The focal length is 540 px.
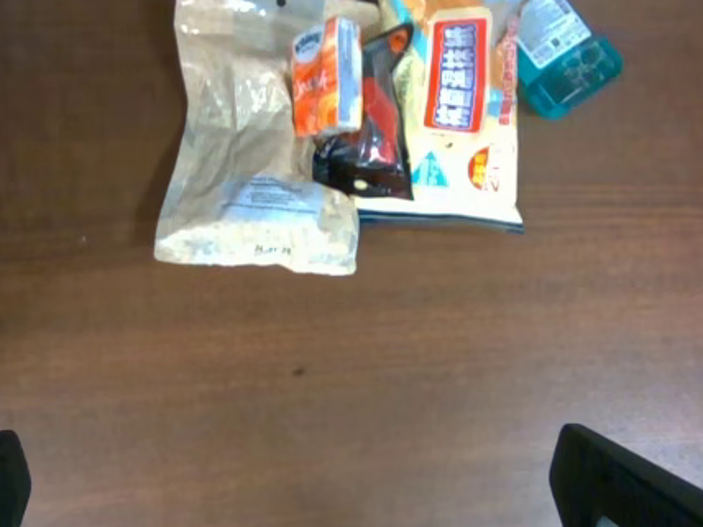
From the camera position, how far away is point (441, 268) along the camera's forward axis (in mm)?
432

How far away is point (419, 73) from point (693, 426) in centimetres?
35.5

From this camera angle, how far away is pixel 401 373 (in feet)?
1.352

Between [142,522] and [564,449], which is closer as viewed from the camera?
[564,449]

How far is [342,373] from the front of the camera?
1.323 ft

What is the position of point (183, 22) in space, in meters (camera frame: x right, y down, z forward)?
(-0.125, -0.179, 0.383)

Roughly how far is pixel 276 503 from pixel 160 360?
5.27 inches

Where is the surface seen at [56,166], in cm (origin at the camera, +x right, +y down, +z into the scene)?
(-22.6, -7.5, 38.6)

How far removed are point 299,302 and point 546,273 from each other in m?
0.201

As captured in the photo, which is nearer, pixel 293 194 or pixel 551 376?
pixel 293 194

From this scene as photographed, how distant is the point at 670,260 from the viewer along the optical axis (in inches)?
18.58

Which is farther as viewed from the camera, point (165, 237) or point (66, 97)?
point (66, 97)

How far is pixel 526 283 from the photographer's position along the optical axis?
444 millimetres

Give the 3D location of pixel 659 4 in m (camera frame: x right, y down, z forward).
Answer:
(0.277, -0.235, 0.514)

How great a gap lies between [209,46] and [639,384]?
42.6cm

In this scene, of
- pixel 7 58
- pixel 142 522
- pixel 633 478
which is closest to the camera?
pixel 633 478

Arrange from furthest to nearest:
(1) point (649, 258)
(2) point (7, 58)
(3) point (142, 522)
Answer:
(1) point (649, 258), (2) point (7, 58), (3) point (142, 522)

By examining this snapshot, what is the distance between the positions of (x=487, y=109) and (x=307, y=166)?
0.467 ft

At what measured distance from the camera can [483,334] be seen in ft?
1.411

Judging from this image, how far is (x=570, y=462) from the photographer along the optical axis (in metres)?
0.095

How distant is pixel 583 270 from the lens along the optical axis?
45.6cm

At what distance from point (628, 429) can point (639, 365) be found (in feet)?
0.169

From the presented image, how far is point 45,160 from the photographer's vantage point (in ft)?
1.263
